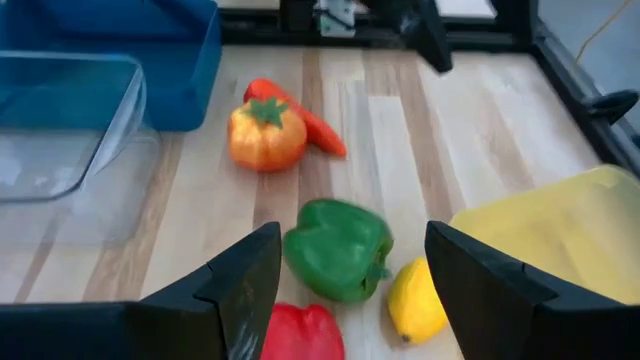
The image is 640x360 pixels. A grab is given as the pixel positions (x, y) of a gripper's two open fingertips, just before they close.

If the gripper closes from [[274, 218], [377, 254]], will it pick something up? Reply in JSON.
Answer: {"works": false, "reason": "finger_hits_object"}

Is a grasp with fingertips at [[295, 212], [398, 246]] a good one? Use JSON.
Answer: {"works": true}

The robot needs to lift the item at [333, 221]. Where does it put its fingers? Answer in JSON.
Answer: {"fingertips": [[287, 224], [390, 267]]}

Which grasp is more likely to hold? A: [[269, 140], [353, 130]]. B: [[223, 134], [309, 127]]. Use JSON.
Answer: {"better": "B", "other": "finger_hits_object"}

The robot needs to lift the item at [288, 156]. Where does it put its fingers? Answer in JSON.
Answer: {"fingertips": [[223, 142], [310, 132]]}

